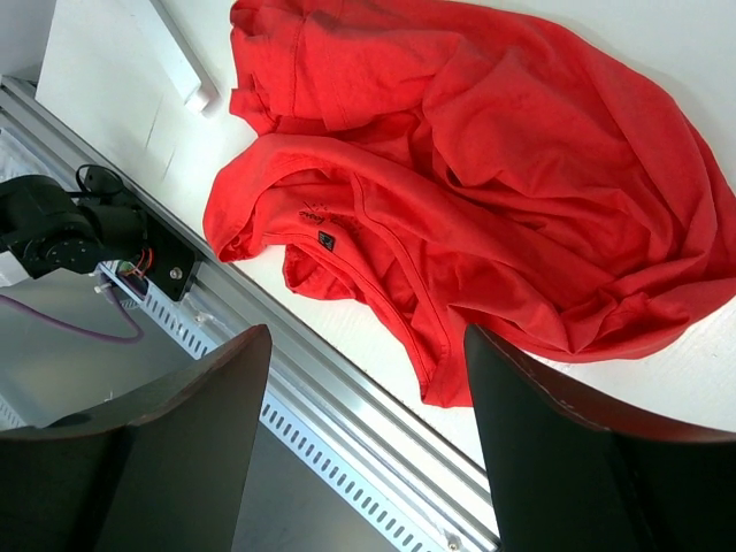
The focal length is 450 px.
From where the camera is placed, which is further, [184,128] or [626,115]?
[184,128]

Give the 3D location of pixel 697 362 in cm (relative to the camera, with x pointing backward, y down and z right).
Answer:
(-31.8, 5.8, 23.5)

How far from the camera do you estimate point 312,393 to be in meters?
0.47

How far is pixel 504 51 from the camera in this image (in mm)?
322

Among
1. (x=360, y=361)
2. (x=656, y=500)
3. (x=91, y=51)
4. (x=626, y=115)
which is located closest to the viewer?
(x=656, y=500)

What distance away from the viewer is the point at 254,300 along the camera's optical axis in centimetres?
48.0

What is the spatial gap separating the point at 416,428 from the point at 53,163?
0.57 metres

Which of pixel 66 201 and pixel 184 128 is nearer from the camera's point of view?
pixel 66 201

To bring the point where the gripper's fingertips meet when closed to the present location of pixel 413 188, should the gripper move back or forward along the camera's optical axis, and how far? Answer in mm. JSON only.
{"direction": "forward", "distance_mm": 183}

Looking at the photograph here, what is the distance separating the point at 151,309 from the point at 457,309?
0.40m

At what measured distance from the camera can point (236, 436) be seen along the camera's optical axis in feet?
0.38

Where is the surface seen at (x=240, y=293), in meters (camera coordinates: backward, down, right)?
(-0.486, 0.013, -0.139)

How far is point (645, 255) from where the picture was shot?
0.31 m

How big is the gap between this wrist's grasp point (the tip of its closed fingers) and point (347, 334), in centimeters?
29.2

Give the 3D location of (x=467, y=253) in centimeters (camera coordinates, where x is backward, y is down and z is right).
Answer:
(-35.0, -2.2, 7.7)

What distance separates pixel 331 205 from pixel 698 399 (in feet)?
1.02

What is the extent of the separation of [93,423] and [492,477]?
0.10m

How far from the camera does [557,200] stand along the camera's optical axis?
0.32m

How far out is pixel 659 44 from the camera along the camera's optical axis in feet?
0.99

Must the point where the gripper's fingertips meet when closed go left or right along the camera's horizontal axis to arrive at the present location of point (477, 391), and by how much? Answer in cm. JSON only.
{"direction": "right", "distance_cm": 3.4}

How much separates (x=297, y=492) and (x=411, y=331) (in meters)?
0.25

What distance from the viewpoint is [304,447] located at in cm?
48.1

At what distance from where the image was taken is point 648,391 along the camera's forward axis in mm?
334

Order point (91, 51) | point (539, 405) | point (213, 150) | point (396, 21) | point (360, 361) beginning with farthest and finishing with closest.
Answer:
point (91, 51), point (213, 150), point (360, 361), point (396, 21), point (539, 405)

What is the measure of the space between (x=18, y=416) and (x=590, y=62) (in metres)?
0.91

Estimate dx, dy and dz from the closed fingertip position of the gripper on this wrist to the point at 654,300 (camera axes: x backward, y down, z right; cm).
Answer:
(-13.5, -0.6, 18.4)
